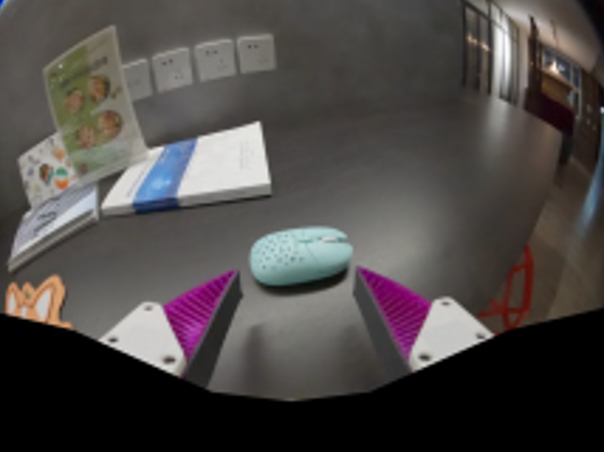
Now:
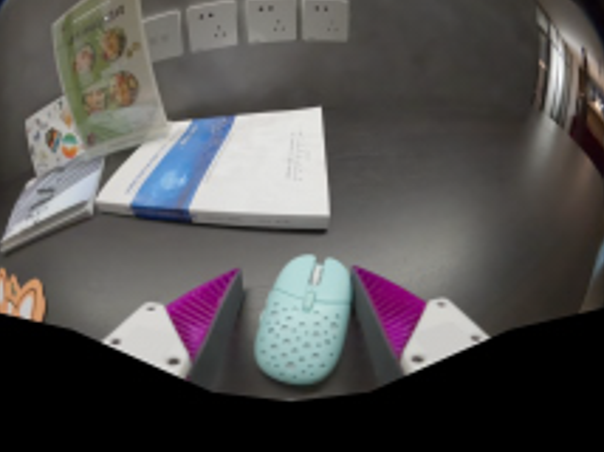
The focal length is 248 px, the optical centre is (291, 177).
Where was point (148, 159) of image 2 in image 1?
[137, 175]
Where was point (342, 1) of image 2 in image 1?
[269, 38]
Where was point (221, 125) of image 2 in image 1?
[187, 146]
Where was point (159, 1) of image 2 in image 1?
[130, 51]
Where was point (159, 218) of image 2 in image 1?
[154, 210]
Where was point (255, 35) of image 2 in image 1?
[205, 74]
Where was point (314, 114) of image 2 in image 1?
[255, 127]
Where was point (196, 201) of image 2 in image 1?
[181, 191]
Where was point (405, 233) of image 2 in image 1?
[326, 189]
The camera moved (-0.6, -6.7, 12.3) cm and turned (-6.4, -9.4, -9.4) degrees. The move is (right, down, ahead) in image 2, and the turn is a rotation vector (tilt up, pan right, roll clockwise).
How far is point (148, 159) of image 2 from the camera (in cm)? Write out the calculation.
In image 1: (137, 175)
Lens distortion: too large to triangulate
Depth by eye ≈ 31.8 cm
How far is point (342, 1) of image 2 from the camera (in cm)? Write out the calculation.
In image 1: (269, 38)
Lens distortion: too large to triangulate
Depth by eye ≈ 36.0 cm
